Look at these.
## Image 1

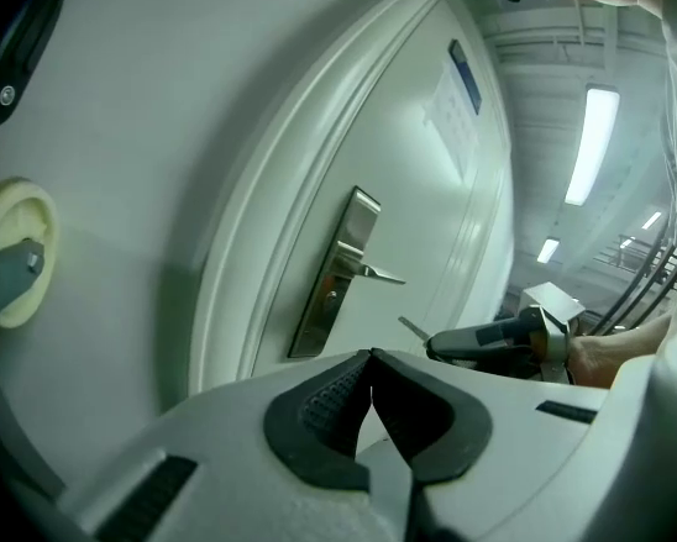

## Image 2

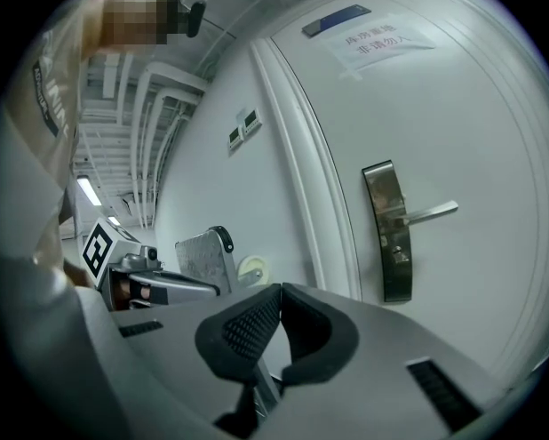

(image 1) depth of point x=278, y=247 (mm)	258
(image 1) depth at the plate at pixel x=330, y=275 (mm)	320
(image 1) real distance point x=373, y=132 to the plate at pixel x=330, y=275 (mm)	269
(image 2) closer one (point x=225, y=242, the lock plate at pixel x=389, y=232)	lock plate at pixel x=389, y=232
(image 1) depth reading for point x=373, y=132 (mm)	280
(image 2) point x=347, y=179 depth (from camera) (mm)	291
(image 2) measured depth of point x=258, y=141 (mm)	457
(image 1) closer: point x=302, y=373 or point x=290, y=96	point x=302, y=373
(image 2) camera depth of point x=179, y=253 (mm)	666
